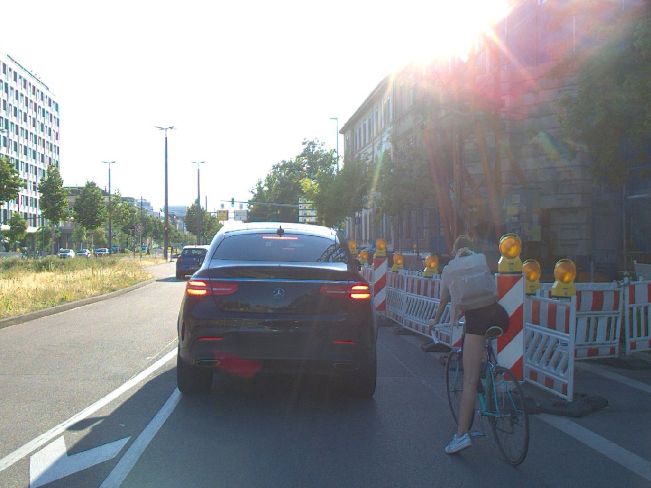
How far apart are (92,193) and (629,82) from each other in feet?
139

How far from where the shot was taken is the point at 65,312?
53.7 ft

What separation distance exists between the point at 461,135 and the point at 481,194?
5.15ft

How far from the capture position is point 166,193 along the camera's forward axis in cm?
7280

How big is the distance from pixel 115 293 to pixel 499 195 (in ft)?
37.1

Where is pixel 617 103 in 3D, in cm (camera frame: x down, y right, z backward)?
(-205, 445, -1187)

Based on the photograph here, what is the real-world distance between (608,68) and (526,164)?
4.73 metres

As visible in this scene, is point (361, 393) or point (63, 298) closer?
point (361, 393)

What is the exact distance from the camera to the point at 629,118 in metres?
12.6

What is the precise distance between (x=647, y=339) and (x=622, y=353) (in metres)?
0.41

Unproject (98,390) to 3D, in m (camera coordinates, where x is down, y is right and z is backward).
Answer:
(1.46, -2.36, -7.89)

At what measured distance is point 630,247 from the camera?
63.7 ft

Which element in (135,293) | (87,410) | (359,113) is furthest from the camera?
(359,113)

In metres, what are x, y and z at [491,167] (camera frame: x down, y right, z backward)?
(-1.41, 3.24, -15.03)

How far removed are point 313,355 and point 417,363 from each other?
3.65 metres

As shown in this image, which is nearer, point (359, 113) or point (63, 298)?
point (63, 298)

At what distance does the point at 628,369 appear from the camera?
1005 cm

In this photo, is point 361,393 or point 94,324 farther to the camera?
point 94,324

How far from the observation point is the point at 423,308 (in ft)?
42.0

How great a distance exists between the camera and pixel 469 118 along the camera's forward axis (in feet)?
48.8

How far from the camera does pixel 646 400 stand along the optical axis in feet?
26.6

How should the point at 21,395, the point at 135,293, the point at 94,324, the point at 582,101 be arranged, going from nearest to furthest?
the point at 21,395, the point at 582,101, the point at 94,324, the point at 135,293

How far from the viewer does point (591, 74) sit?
12.4 meters
